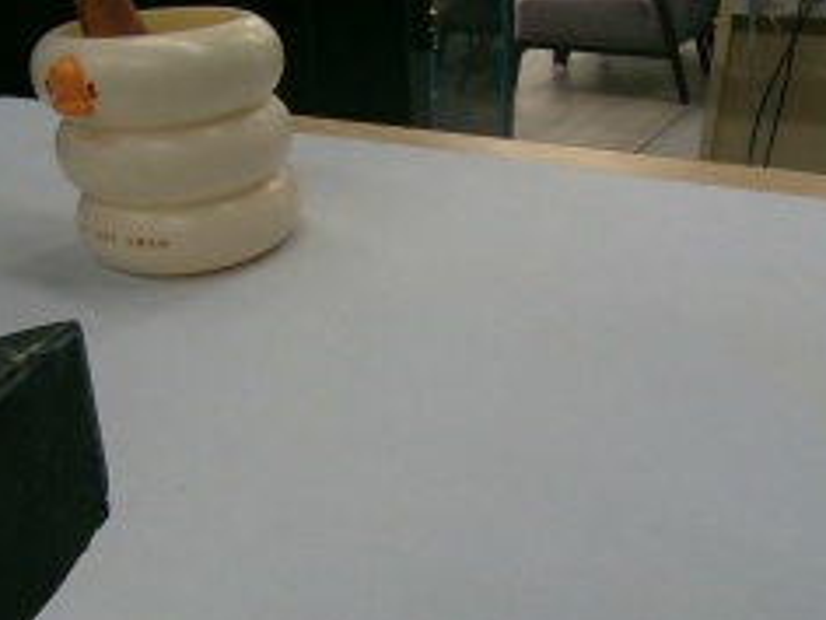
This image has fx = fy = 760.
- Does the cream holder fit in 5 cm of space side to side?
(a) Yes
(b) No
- b
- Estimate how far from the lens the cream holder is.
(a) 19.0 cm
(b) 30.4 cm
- b
